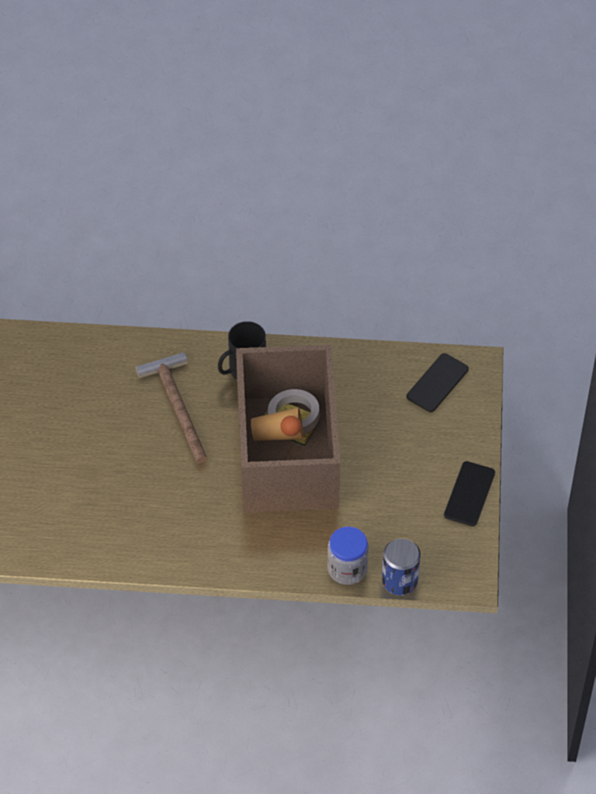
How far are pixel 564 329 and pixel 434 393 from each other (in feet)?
3.344

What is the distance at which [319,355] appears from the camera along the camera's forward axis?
4.761m

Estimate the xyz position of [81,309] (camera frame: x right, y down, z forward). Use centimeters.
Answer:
(-55.7, -22.5, 584.1)

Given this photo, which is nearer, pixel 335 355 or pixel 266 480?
pixel 266 480

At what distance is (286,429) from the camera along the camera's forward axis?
4.658 metres

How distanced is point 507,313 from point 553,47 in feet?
3.155

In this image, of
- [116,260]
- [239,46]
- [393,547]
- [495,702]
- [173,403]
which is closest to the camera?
[393,547]

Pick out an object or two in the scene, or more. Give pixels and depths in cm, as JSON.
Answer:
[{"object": "can", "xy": [400, 566], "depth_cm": 450.9}, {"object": "phone", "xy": [437, 382], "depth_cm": 489.6}]

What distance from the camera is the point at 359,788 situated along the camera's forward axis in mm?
5061

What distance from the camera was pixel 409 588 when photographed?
15.014 ft

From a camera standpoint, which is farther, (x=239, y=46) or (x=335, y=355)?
(x=239, y=46)

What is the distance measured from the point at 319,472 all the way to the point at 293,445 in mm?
216

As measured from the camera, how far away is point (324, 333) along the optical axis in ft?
19.026

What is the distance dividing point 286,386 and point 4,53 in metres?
1.962

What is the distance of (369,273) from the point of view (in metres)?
5.912

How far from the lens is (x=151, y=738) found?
513.2 cm

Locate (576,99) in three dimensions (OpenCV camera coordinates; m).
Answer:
(0.770, -0.823, 6.269)

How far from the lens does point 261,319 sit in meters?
5.825
